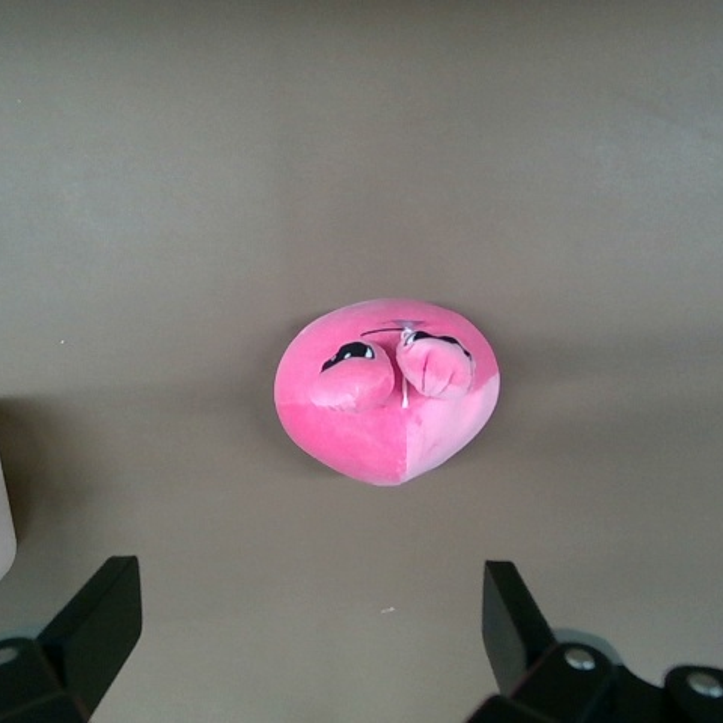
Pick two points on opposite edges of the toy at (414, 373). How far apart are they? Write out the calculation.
True size ≈ 17.8 cm
Edge pixels: (290, 436), (484, 339)
Size in the image = √((484 − 290)² + (436 − 339)²) = 217 px
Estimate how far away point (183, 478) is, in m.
0.589
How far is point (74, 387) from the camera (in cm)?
57.4
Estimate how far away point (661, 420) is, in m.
0.562
